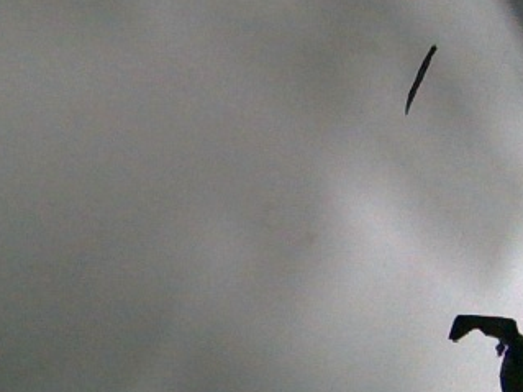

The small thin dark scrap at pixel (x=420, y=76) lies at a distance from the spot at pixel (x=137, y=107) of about 9.9 cm.
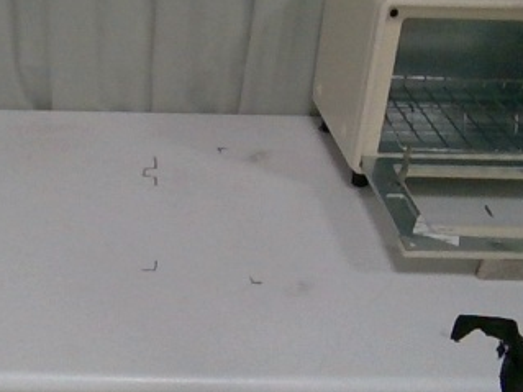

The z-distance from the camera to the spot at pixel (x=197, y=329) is 48.3 cm.
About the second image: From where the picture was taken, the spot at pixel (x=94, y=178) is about 68.9 cm away.
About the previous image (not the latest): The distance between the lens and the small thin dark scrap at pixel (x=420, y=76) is 19.0 cm.
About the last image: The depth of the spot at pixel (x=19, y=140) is 75.4 cm.
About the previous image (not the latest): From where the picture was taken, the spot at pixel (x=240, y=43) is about 13.6 cm away.
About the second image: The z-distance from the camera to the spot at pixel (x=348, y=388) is 45.2 cm.
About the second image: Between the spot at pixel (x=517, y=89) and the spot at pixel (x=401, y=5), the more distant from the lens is the spot at pixel (x=517, y=89).
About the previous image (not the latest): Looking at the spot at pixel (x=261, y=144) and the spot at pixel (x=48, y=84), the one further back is the spot at pixel (x=261, y=144).
